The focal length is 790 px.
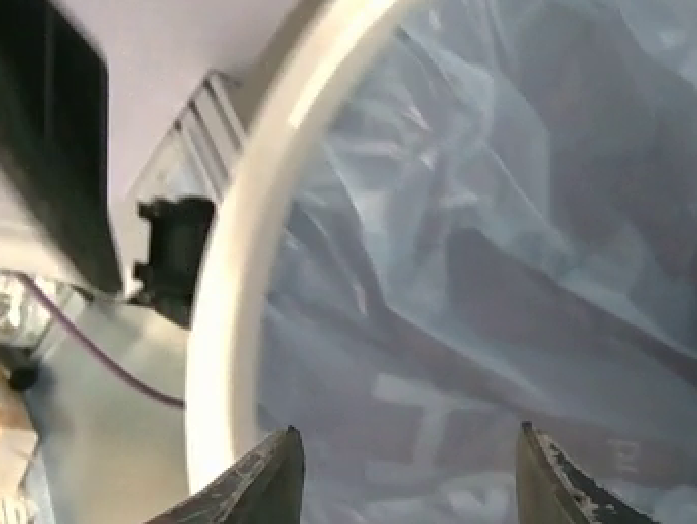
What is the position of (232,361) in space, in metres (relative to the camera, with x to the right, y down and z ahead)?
(-0.037, 0.032, 0.257)

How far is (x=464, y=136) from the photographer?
253mm

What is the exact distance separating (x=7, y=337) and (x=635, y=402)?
35.68 inches

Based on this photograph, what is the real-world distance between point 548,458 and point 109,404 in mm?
821

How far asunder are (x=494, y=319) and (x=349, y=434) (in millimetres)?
68

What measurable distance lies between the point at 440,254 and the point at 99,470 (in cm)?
70.1

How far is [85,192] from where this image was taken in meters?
0.21

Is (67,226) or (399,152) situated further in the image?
(399,152)

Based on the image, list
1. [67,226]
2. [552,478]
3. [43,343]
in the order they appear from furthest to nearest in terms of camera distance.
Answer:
1. [43,343]
2. [67,226]
3. [552,478]

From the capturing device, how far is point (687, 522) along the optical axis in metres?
0.25

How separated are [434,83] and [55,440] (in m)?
0.84

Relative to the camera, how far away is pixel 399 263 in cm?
26.7

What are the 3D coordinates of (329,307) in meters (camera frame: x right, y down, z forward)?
(-0.006, 0.016, 0.273)

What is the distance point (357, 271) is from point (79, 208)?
9.5cm

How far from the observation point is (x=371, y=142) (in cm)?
25.3

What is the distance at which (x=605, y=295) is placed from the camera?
30.5 cm

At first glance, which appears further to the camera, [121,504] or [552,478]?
[121,504]

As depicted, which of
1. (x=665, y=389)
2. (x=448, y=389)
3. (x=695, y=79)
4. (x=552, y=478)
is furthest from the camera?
(x=665, y=389)

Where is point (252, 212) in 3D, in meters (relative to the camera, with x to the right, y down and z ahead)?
(-0.030, -0.015, 0.263)

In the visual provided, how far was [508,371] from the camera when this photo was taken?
0.925 feet

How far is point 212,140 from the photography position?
0.86 metres

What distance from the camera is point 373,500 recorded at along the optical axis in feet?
0.82
